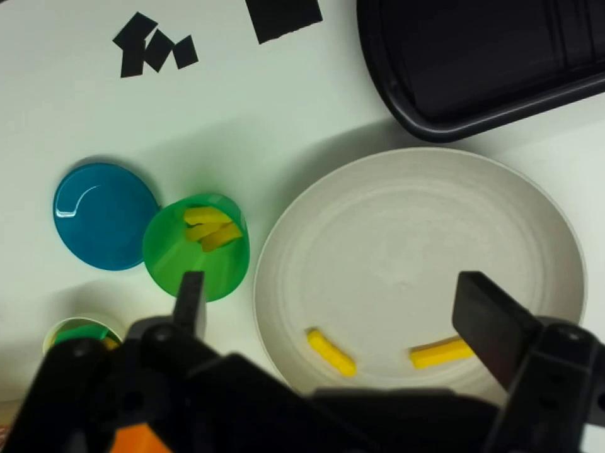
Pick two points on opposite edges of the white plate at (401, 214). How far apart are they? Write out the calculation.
Real size ≈ 24.6 cm
Opposite edges: (258, 262), (585, 283)
Size in pixels = √((585 − 258)² + (283 − 262)²) = 328 px
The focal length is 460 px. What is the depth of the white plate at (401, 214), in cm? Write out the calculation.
Depth = focal length × real size / size in pixels = 460 × 24.6 / 328 = 34.5 cm
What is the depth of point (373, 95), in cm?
35.4
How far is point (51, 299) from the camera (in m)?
0.447
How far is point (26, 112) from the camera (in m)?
0.392
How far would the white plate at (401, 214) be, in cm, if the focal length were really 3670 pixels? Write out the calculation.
Depth = focal length × real size / size in pixels = 3670 × 24.6 / 328 = 275.2 cm
